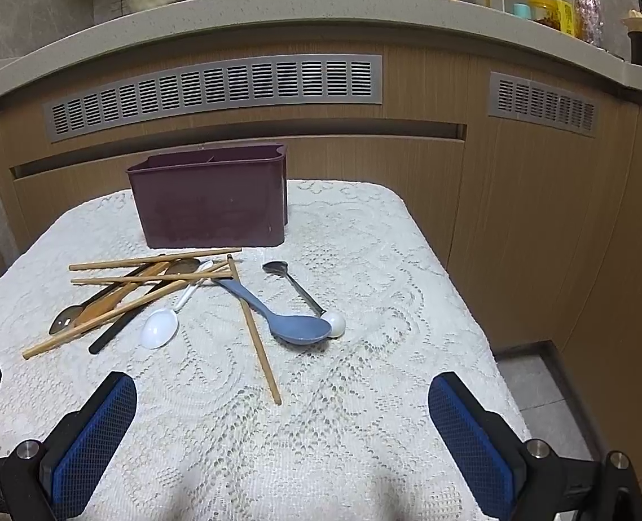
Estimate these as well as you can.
which of pixel (348, 414) and pixel (110, 61) does the camera see from farther away
=> Pixel (110, 61)
Is pixel (109, 9) in excess of 60 inches from the lens?
=> No
Between pixel (135, 472) and pixel (180, 110), what's closest to the camera?
=> Pixel (135, 472)
Along the viewing direction, how far away is pixel (470, 268), in inches?
=> ~27.0 inches
